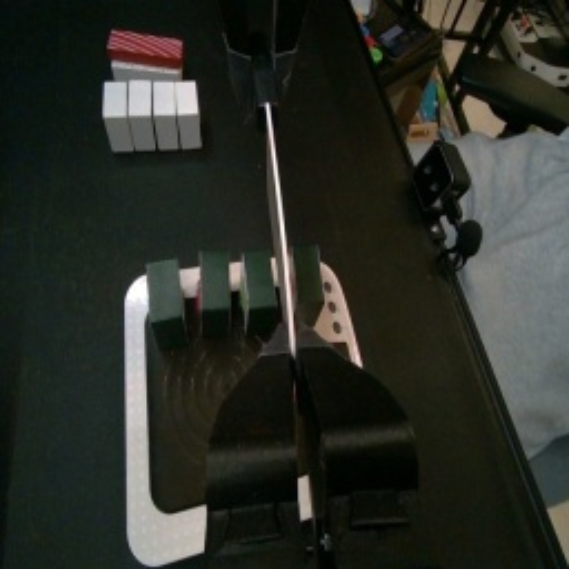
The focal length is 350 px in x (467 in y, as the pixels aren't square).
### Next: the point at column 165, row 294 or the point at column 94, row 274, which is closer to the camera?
point at column 165, row 294

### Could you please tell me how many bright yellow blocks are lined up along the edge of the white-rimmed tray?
The blocks lined up there are dark green rather than bright yellow, and there are four of them.

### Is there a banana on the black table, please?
No, there isn't.

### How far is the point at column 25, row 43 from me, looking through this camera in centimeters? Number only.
36.8

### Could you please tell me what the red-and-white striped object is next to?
It is next to the row of white blocks.

